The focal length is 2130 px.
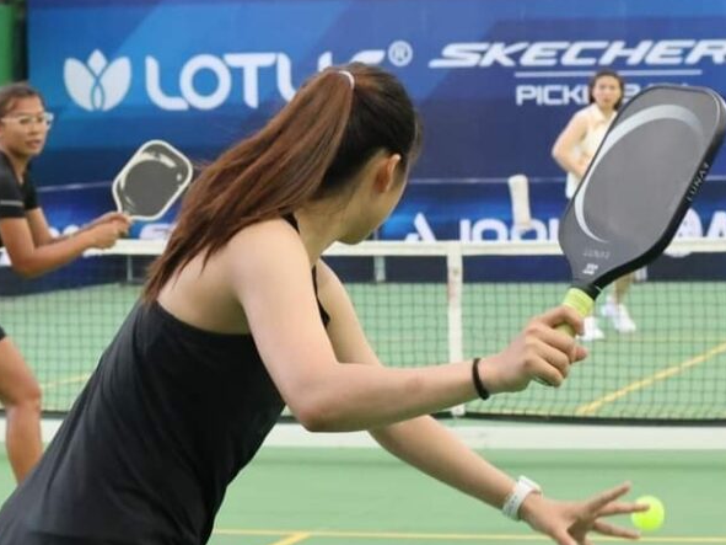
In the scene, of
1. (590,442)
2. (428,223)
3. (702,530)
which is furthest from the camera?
(428,223)

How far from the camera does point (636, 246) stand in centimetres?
310

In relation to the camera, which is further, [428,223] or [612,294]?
[428,223]

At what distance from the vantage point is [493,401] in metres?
11.0

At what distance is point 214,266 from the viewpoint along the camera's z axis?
3.06 m

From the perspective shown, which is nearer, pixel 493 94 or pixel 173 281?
pixel 173 281

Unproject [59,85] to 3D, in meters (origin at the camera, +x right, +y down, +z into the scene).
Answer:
(-2.93, -1.80, 20.67)

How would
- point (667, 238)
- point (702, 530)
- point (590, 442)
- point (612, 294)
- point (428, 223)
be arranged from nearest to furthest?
point (667, 238) → point (702, 530) → point (590, 442) → point (612, 294) → point (428, 223)

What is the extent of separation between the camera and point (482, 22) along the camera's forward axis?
19460 millimetres

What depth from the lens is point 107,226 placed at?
261 inches

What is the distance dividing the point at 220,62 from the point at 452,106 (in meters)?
2.27

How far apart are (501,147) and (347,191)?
54.0 ft

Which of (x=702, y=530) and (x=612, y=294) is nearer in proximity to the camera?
(x=702, y=530)

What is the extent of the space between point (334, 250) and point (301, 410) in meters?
7.45

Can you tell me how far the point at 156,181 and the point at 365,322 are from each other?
284 inches

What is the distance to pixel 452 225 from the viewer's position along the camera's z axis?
61.5ft

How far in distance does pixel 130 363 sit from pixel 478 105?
54.2ft

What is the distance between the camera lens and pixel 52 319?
16380mm

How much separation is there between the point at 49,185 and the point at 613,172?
17.8 meters

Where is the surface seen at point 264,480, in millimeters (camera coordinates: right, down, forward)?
(-409, 865, 8923)

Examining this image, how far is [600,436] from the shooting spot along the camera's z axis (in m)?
9.57

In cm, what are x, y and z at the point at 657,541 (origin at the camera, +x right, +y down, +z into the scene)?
(103, 94, 740)

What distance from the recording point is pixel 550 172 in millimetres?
19379
